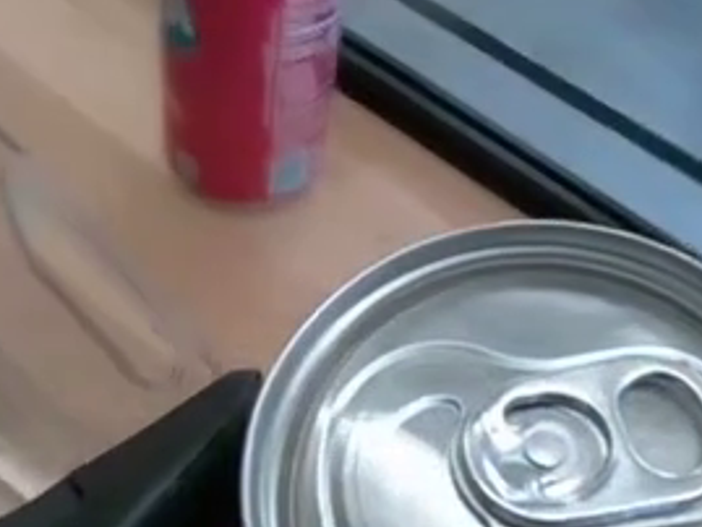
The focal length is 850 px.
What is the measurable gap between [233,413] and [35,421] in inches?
8.61

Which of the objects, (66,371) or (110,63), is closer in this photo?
(66,371)

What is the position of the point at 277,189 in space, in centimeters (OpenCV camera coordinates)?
(-2.8, -3.0, 35.1)

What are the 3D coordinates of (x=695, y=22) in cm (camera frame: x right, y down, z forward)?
(88.0, -61.7, 208.3)

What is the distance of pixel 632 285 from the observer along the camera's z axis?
8.3 centimetres

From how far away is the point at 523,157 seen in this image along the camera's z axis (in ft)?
1.241

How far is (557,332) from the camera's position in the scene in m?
0.081

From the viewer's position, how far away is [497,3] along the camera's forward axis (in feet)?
6.559

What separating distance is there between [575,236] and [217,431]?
0.136 ft

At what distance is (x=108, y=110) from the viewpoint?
0.388m

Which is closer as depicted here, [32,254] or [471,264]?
[471,264]

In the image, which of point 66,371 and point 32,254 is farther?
point 32,254

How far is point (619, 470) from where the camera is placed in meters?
0.071

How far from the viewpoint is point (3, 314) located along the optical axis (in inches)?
12.37

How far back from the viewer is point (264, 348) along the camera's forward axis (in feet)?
1.043

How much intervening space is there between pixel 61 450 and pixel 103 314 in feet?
0.179

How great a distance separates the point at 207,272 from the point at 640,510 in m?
0.280

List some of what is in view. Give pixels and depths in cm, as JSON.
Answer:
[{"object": "red can", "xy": [557, 463], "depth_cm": 7.1}]
